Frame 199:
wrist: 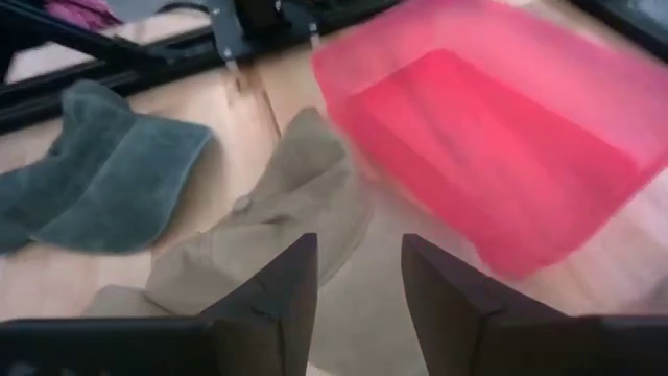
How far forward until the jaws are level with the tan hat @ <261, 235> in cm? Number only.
11.4
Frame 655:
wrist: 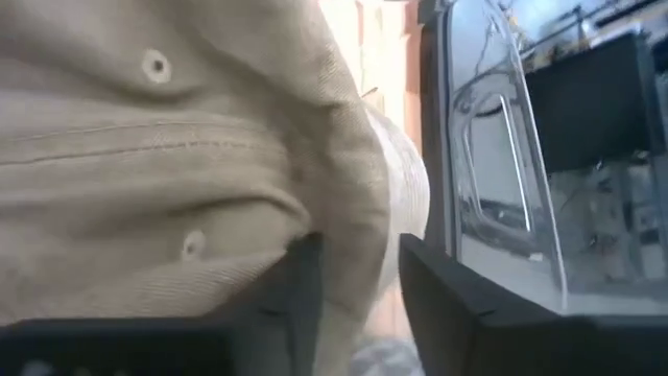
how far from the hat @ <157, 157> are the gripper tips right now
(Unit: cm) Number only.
6.8
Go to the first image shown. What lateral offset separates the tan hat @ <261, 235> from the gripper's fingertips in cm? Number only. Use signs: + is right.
-6.1
